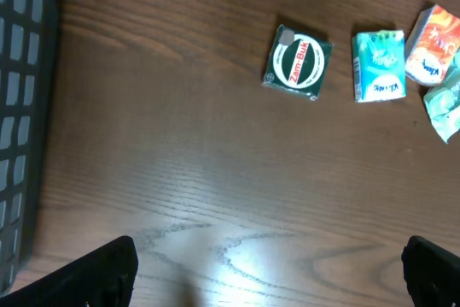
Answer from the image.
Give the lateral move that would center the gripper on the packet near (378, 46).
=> right: 12.1 centimeters
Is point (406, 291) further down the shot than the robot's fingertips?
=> yes
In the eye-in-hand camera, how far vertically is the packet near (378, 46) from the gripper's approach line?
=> up: 4.6 centimeters
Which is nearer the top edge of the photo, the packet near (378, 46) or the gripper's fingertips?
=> the packet near (378, 46)
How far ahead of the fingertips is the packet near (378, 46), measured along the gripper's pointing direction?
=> approx. 24.9 centimeters
